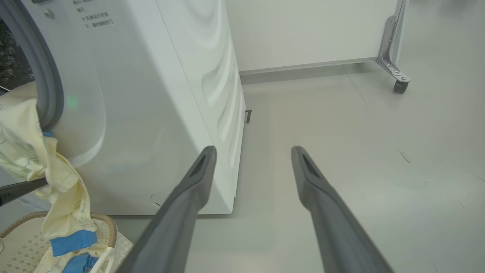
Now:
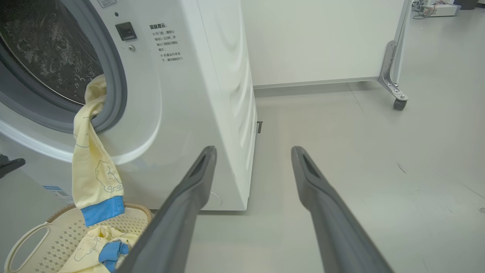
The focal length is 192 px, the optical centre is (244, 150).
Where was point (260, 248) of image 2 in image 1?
[248, 256]
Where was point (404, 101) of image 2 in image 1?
[406, 83]
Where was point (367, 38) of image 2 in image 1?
[365, 13]
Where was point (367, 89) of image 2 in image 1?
[364, 71]
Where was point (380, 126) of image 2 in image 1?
[380, 111]
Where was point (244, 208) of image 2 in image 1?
[229, 210]
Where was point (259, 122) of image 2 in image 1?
[248, 111]
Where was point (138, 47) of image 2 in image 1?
[56, 11]
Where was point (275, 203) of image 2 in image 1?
[265, 202]
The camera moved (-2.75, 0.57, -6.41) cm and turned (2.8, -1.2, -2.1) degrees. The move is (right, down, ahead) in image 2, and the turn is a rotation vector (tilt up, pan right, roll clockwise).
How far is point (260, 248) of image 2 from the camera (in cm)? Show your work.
In image 1: (248, 256)
Lens distortion: small
With the camera's turn undone = (248, 256) rotated by (-2.8, 1.2, 2.1) degrees = (248, 269)
Parallax in y = 269 - 248 = 21 px
Pixels from centre = 269 - 150 = 119 px
Depth = (focal length × move down - pixels from centre × move ahead) / parallax = (192 × 0.57 - 119 × (-6.41)) / 21 = (109.44 - (-762.79)) / 21 = 872.23 / 21 = 41.5 cm
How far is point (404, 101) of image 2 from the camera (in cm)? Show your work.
In image 1: (406, 83)
Lens distortion: small
With the camera's turn undone = (406, 83) rotated by (-2.8, 1.2, 2.1) degrees = (413, 98)
Parallax in x = 413 - 404 = 9 px, too small to triangulate
Estimated depth ≈ 69.3 cm
